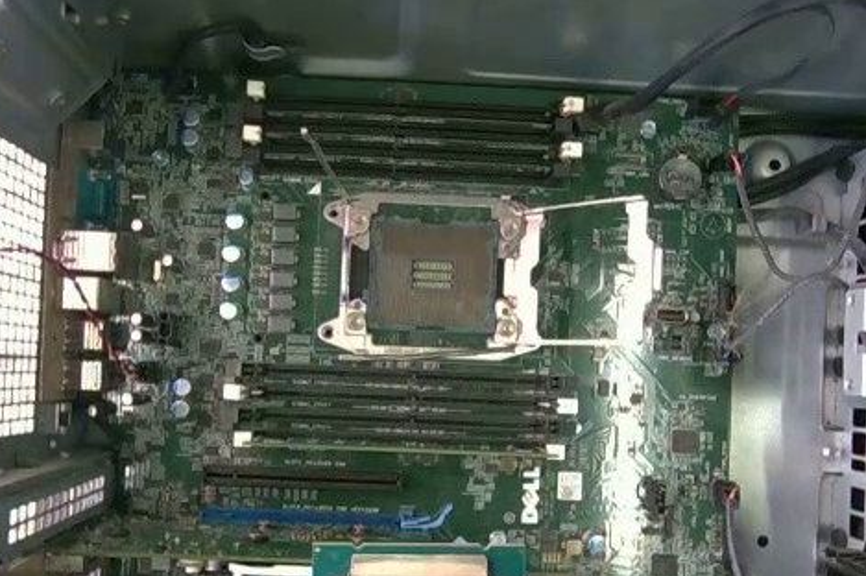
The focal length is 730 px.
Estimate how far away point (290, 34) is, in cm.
30.6
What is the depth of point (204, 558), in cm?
26.7
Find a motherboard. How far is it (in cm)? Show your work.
Position in the image: (416, 311)
Endpoints: (92, 404), (729, 409)
Size in pixels = √((729 − 92)² + (409 − 404)²) = 637 px
Physical size ≈ 29.7 cm
Distance from the camera = focal length × physical size ÷ size in pixels = 730 × 29.7 ÷ 637 = 34.0 cm
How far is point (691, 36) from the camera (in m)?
0.285
